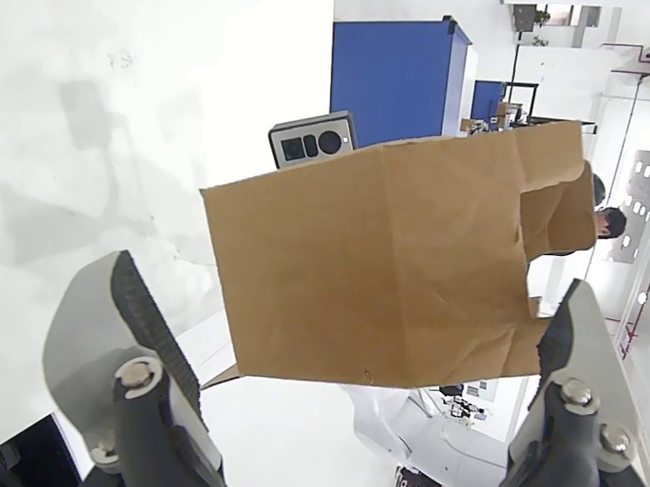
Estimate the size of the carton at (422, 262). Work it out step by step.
Actual span ≈ 14.9 cm
Edges: (222, 286), (594, 243)
Apparent span = √((594 − 222)² + (286 − 243)²) = 374 px
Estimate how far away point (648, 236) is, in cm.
692.4
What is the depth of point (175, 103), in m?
0.394
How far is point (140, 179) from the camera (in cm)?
37.3
